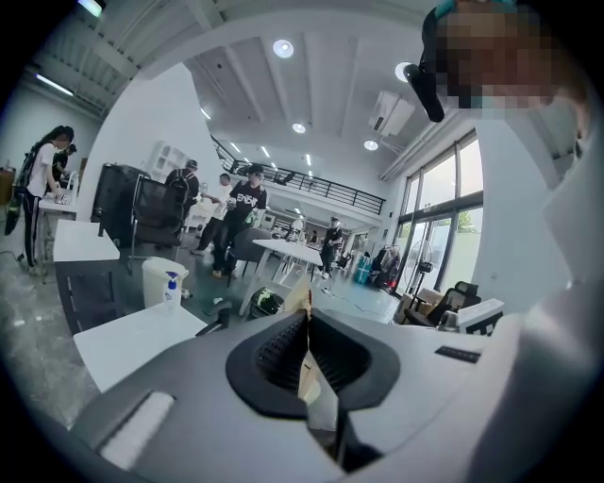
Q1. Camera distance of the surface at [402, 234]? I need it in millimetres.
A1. It's roughly 4293 millimetres from the lens.

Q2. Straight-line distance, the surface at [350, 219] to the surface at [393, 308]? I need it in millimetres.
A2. Around 3967 millimetres.

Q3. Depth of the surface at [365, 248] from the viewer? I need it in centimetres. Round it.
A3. Approximately 562 centimetres.

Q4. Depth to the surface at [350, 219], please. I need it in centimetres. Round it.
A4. Estimated at 583 centimetres.

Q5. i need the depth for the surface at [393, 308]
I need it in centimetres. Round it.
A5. Estimated at 265 centimetres.

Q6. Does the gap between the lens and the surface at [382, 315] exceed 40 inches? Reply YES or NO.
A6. YES

